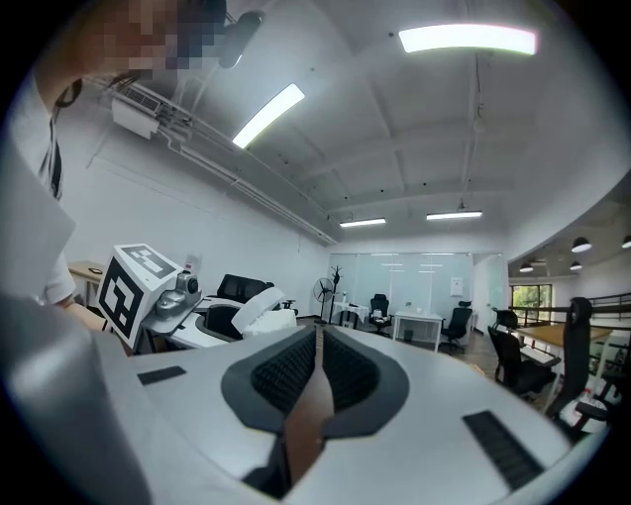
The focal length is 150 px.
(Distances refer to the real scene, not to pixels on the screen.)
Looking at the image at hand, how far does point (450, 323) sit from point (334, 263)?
380.6cm

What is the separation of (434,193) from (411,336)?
3.491 metres

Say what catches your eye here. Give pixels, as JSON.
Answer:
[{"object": "container", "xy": [258, 314]}]

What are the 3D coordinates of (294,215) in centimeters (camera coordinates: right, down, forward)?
(-50.4, -89.9, 354.1)

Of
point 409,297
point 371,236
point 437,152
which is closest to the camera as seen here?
point 437,152

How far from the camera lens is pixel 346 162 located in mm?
2712

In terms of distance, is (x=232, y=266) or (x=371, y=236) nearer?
(x=232, y=266)

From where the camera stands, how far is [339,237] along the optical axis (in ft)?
17.591

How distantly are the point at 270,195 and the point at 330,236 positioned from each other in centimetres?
252.9

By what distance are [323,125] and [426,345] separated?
5059 millimetres

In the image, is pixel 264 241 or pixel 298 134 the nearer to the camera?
pixel 298 134

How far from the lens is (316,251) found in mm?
5061

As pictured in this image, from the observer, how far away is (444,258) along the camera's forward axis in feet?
10.356

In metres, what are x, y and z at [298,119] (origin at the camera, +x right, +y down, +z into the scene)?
(-0.306, -2.311, 2.083)

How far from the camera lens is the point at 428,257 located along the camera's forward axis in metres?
3.417

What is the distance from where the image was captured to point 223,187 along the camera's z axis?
2725 millimetres

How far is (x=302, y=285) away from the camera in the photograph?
4.480 metres

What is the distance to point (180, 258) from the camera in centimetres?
211.1
